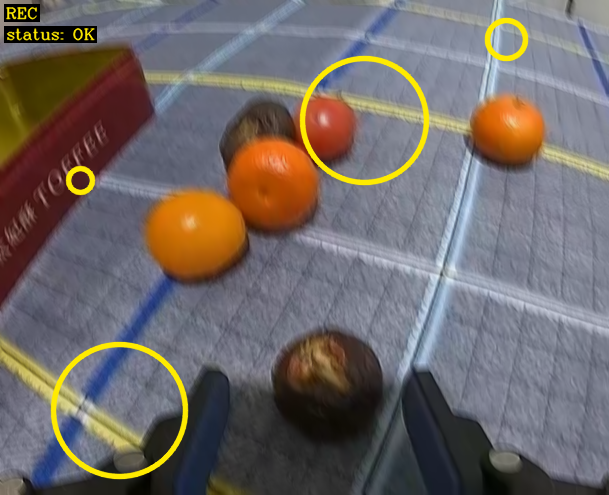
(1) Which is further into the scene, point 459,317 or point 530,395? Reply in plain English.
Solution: I'd go with point 459,317.
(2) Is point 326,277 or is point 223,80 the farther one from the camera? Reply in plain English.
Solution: Farther: point 223,80
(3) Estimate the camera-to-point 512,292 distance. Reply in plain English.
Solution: Estimated at 6.1 inches.
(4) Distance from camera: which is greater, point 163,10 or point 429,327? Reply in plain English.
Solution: point 163,10
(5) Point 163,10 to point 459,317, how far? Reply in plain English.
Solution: Approximately 19.0 inches.
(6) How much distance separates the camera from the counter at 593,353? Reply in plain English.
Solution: About 5.2 inches from the camera.
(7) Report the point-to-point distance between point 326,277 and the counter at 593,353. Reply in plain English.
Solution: Around 4.4 inches, point to point.
